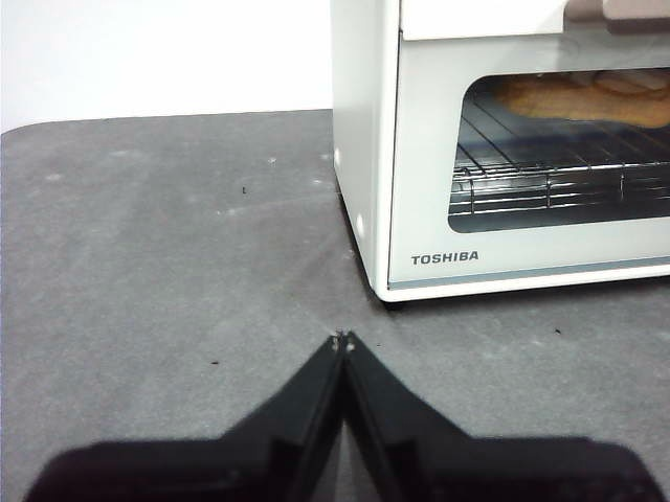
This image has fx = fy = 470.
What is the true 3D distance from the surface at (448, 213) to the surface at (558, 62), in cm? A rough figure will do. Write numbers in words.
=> nine centimetres
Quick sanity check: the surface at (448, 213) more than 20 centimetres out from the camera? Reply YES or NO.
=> YES
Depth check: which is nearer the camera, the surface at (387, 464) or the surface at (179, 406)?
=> the surface at (387, 464)
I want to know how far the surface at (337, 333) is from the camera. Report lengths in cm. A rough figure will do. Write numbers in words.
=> thirty centimetres
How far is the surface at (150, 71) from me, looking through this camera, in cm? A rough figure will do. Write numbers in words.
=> sixty-four centimetres
